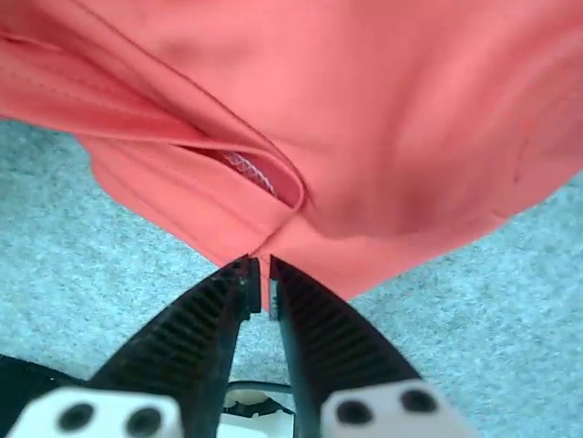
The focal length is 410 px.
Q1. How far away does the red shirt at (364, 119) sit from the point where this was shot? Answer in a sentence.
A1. The camera is separated from the red shirt at (364, 119) by 127 mm.

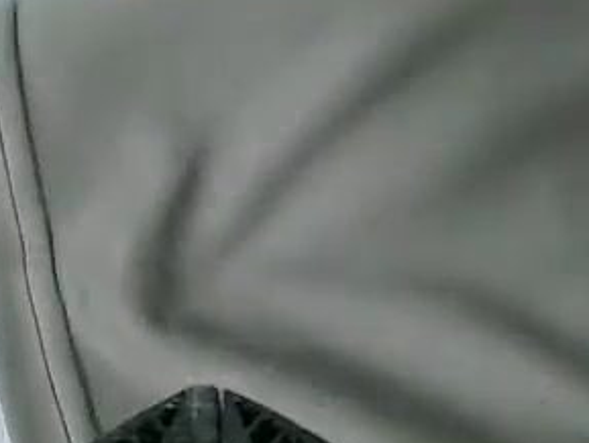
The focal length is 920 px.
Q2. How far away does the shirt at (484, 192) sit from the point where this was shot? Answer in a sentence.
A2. The camera is separated from the shirt at (484, 192) by 219 mm.

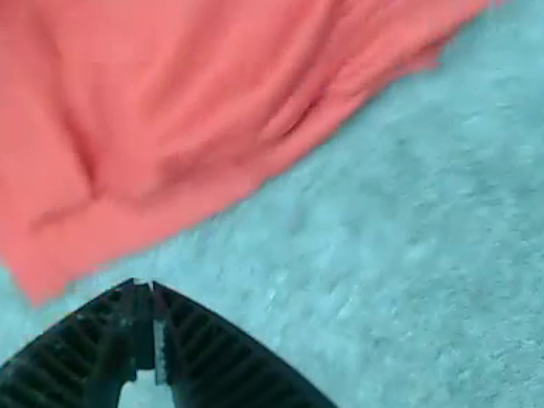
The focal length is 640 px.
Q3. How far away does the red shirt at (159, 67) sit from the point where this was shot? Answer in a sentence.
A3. The camera is separated from the red shirt at (159, 67) by 221 mm.

